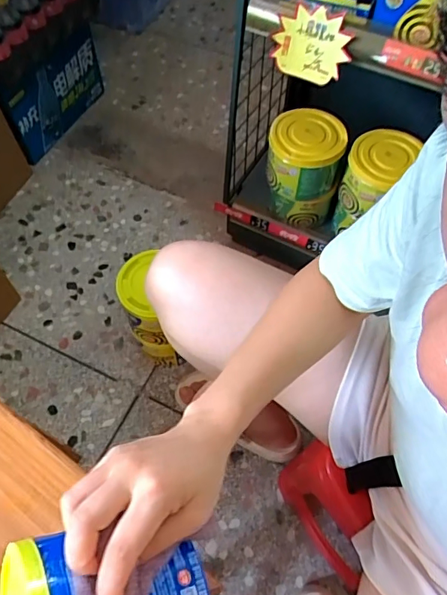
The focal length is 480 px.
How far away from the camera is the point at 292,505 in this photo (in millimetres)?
845

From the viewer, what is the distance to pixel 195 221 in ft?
3.909

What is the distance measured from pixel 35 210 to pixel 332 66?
83.2cm

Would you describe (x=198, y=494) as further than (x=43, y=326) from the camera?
No

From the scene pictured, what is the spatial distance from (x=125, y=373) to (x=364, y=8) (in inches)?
30.05

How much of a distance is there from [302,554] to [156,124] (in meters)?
1.183

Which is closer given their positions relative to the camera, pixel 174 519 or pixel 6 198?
pixel 174 519

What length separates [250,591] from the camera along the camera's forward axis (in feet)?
2.608

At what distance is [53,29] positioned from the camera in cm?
111.8

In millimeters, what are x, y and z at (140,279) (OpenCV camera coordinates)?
(-143, -30, 819)

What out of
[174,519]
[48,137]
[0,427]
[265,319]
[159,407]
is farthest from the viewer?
[48,137]

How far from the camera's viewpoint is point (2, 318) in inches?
40.80

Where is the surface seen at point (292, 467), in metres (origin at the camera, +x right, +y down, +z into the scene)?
(0.123, 0.301, 0.842)

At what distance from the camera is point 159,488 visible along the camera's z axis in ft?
1.011

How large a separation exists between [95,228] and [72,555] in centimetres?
98.4

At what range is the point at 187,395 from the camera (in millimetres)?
943

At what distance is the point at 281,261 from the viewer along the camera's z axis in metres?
1.126

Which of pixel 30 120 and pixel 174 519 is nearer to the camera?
pixel 174 519

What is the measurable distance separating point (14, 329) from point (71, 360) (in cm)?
15.0

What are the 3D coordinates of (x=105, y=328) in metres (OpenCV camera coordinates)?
(-0.258, 0.068, 1.044)

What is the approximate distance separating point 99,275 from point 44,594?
2.785ft

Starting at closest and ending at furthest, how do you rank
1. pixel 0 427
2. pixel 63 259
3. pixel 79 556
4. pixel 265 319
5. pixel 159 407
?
pixel 79 556
pixel 265 319
pixel 0 427
pixel 159 407
pixel 63 259

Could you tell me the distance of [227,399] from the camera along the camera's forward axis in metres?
0.385
